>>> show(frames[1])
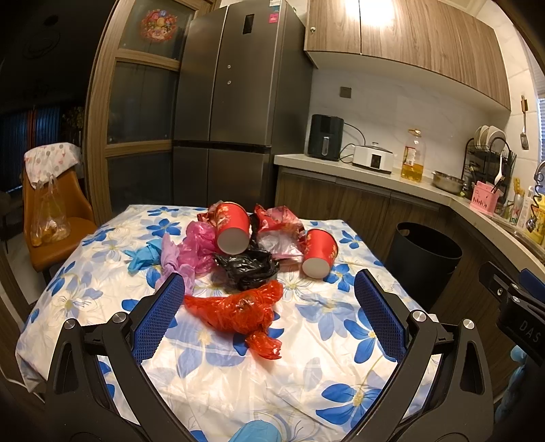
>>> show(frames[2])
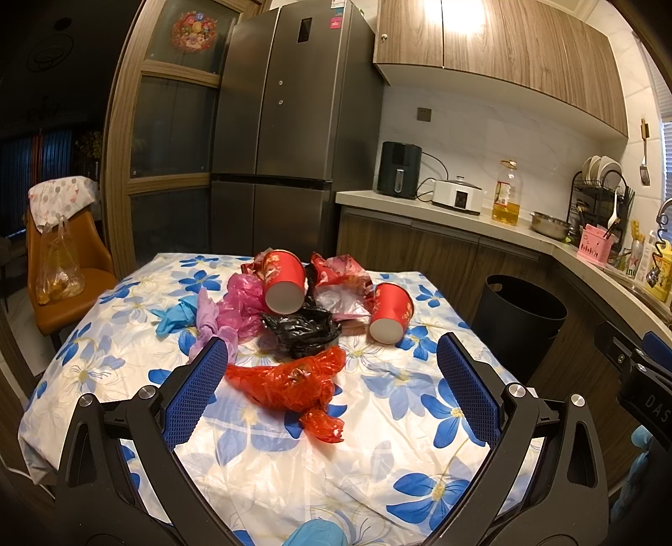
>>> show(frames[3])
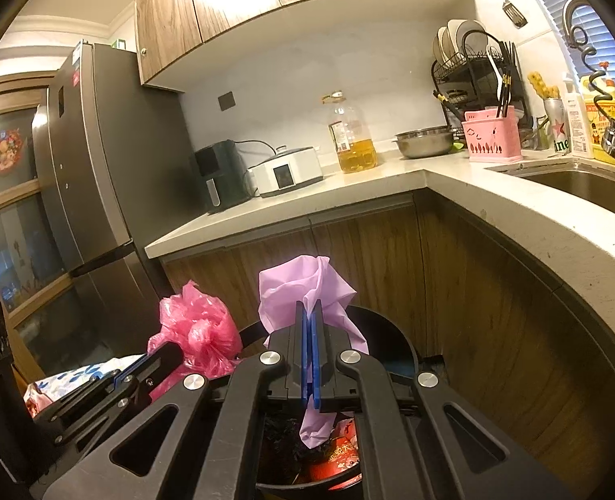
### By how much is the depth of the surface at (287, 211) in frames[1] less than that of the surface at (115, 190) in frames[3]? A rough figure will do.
295 millimetres

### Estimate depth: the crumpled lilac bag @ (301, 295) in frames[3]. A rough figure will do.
about 121 millimetres

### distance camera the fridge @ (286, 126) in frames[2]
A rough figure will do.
about 969 millimetres

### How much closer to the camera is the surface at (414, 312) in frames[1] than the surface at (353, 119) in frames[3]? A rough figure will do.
798 millimetres

